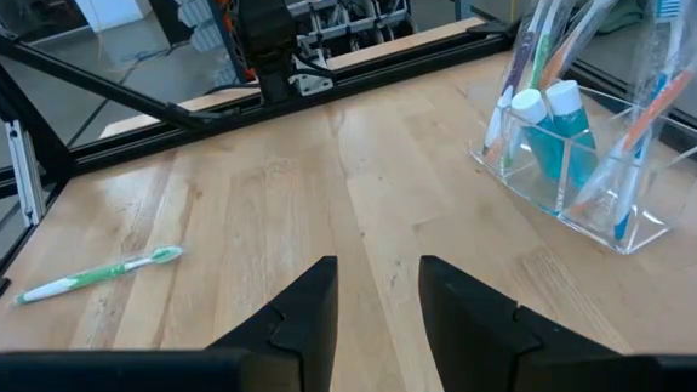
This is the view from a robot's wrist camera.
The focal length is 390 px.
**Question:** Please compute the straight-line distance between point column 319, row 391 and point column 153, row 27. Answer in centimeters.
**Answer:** 512.5 cm

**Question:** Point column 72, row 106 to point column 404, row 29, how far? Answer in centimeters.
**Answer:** Looks like 297.7 cm.

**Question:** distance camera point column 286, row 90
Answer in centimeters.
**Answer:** About 60.1 cm.

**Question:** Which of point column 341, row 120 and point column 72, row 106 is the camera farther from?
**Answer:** It's point column 72, row 106.

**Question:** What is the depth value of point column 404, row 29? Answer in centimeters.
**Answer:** 216.0 cm.

